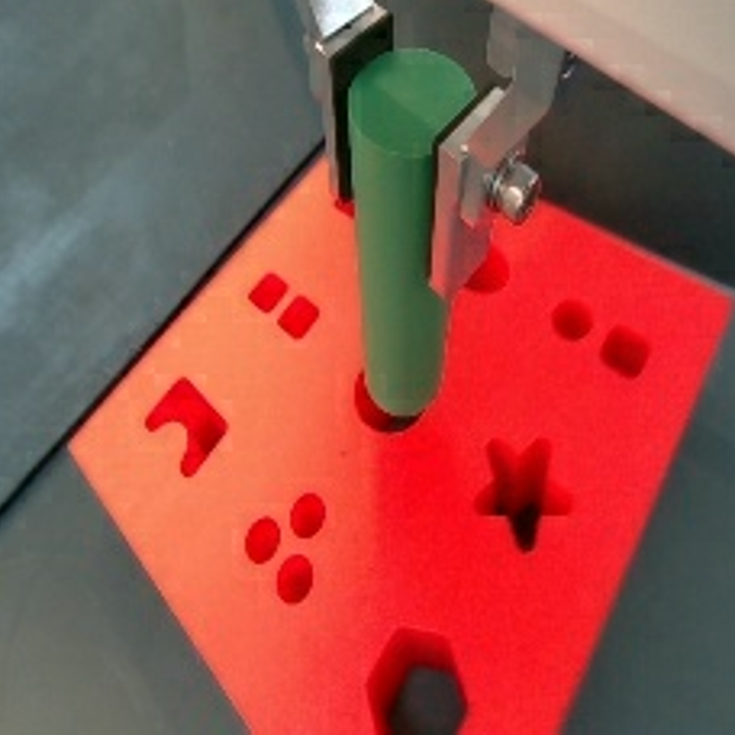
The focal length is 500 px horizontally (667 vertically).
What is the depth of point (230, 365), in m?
0.251
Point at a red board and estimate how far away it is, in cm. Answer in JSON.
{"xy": [314, 556], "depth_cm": 19.8}
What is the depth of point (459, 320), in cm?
24.1
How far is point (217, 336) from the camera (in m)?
0.261
